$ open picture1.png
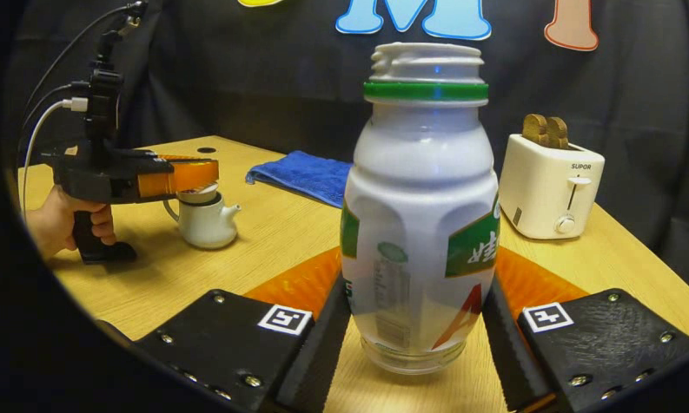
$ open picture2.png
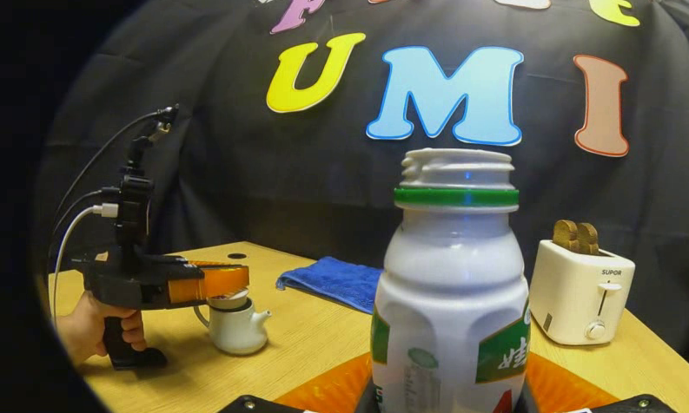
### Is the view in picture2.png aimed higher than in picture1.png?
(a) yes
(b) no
a

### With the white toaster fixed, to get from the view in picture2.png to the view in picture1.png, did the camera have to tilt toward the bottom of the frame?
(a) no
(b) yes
b

